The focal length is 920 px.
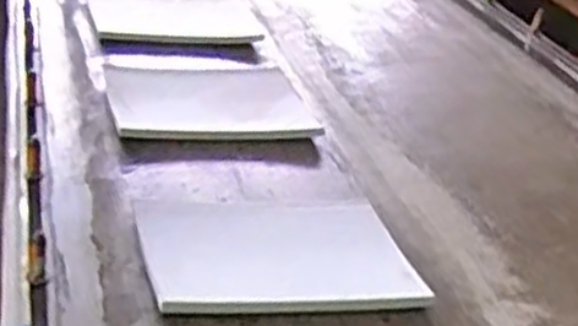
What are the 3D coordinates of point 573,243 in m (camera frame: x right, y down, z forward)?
(0.313, 0.088, 1.039)

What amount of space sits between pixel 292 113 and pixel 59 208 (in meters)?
0.40

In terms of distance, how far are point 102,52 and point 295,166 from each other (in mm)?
417

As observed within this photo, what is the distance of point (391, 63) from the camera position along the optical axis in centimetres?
154.9

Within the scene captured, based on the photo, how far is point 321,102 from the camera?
1308mm

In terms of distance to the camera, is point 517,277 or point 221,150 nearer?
point 517,277

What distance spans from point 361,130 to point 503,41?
66.0 centimetres

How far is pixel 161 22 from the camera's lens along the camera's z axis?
1.69 metres

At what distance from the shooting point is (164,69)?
1356 mm

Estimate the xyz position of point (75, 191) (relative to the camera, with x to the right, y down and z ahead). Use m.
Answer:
(-0.237, 0.032, 1.007)

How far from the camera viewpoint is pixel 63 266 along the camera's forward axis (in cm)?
87.6

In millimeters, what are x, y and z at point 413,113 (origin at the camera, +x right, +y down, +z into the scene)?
(180, -72, 1347)

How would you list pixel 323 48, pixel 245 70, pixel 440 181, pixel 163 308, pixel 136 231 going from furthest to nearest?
pixel 323 48
pixel 245 70
pixel 440 181
pixel 136 231
pixel 163 308

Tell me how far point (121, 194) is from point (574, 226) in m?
0.52

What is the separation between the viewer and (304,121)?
4.058 ft

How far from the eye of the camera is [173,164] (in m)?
1.11

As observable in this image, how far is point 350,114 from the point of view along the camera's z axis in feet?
4.24

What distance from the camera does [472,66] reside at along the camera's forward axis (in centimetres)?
159.3

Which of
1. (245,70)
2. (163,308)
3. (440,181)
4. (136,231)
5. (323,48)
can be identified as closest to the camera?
(163,308)

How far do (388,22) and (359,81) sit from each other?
0.47 meters

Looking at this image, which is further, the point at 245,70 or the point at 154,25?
the point at 154,25

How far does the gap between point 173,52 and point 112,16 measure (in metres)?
0.38
